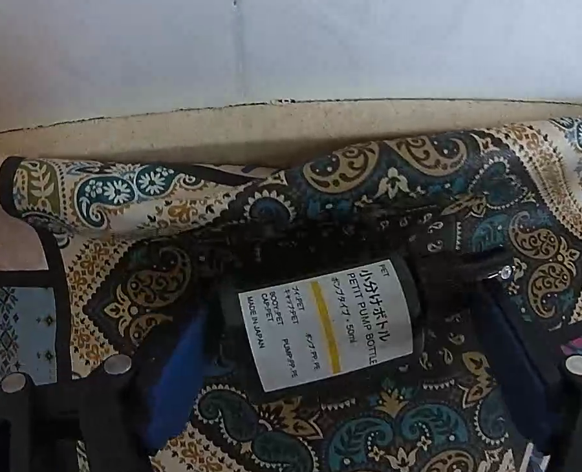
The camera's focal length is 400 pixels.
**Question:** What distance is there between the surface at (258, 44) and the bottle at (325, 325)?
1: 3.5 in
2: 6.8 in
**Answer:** 1

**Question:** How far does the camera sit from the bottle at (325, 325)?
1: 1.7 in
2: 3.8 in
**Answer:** 2

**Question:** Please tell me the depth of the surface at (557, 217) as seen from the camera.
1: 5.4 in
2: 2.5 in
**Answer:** 1

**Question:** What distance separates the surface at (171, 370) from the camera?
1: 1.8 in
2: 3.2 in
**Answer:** 2

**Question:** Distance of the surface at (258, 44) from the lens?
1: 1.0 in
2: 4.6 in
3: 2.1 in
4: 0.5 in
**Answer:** 2

